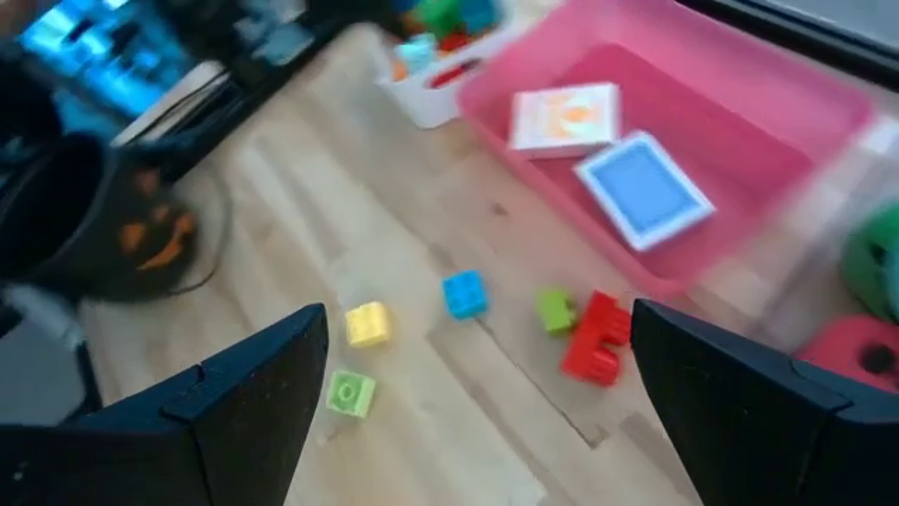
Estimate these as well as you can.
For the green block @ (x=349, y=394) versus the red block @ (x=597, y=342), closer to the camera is the red block.
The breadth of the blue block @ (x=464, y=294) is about 4 cm.
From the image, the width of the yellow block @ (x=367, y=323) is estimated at 4 cm.
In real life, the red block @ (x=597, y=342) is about 6 cm long.
